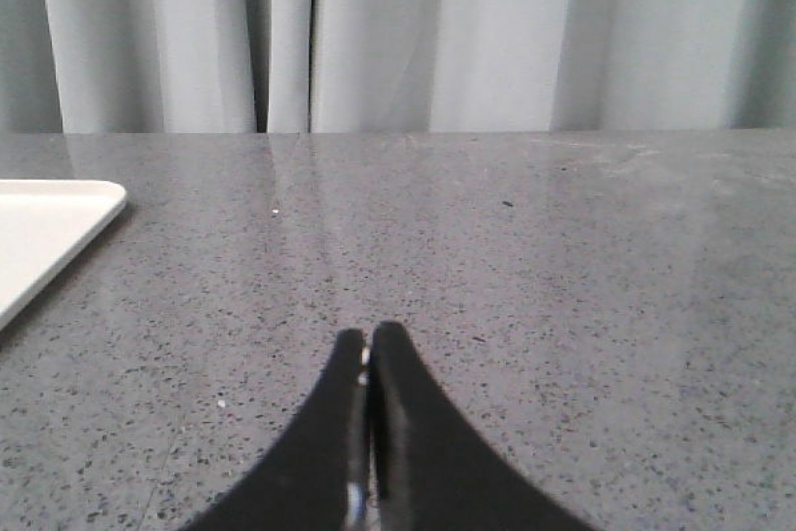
required lateral move for the cream rectangular plate at [13, 232]:
Left
the cream rectangular plate at [13, 232] offset from fingertips along pointing direction:
281mm
